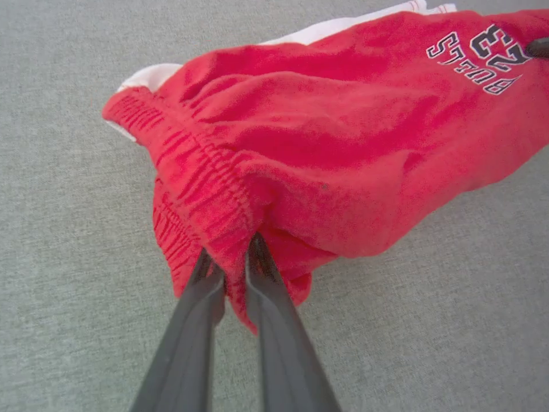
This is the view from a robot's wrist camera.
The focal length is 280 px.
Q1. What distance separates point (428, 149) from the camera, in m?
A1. 0.164 m

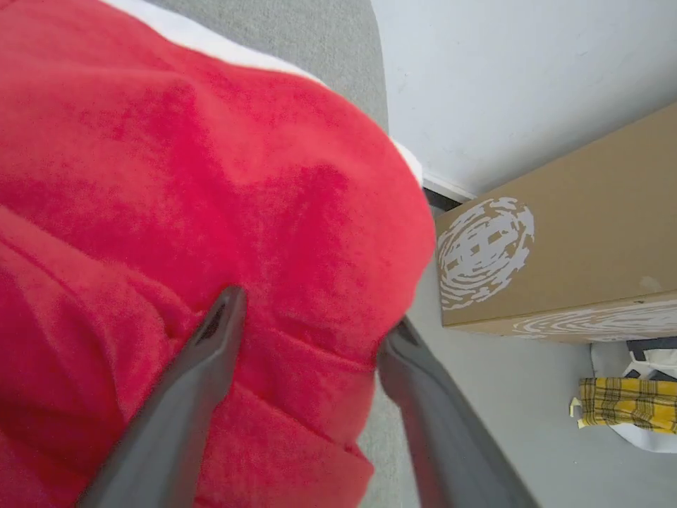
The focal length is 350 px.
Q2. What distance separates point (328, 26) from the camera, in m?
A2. 0.253 m

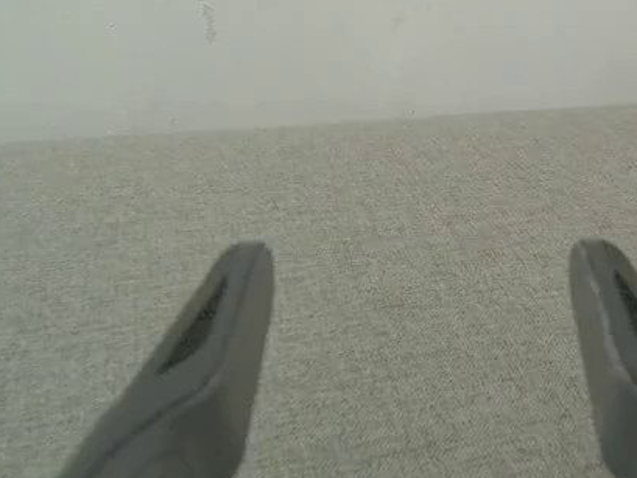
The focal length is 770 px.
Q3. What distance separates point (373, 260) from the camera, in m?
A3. 0.238 m

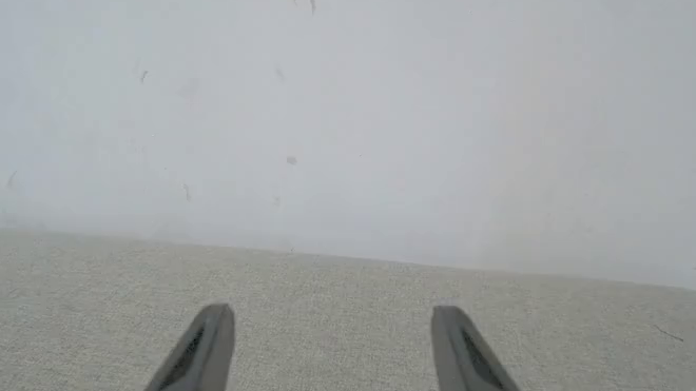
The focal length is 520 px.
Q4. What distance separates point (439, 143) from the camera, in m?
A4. 0.540 m

